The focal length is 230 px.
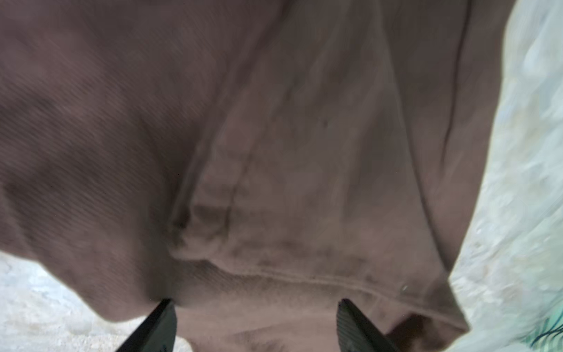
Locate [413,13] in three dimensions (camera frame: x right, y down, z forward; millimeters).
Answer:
(47, -55, 91)

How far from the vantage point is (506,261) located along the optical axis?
275 mm

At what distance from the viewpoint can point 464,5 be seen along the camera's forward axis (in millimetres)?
96

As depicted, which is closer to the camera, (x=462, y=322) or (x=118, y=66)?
(x=118, y=66)

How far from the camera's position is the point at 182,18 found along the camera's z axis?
0.066 meters

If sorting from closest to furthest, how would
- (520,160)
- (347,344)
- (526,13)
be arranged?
(347,344), (526,13), (520,160)

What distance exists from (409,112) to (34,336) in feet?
0.743

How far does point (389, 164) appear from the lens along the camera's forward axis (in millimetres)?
120

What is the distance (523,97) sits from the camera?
0.460ft

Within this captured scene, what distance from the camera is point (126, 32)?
2.49 inches

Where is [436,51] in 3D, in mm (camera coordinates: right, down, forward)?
(62, -47, 103)

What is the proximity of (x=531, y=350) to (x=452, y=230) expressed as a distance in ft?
2.030

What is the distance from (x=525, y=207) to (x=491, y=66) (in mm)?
162

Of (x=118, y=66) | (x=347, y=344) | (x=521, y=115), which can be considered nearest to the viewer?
(x=118, y=66)

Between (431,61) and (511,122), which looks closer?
(431,61)

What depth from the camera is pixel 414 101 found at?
0.113 metres

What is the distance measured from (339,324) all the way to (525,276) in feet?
1.186

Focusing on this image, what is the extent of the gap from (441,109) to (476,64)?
0.020m

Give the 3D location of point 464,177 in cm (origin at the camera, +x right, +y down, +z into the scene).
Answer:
(10.7, 0.1, 15.1)

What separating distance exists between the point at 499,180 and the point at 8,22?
0.838 feet

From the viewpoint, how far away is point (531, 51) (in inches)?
4.87

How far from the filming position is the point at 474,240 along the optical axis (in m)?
0.223

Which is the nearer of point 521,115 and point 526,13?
point 526,13
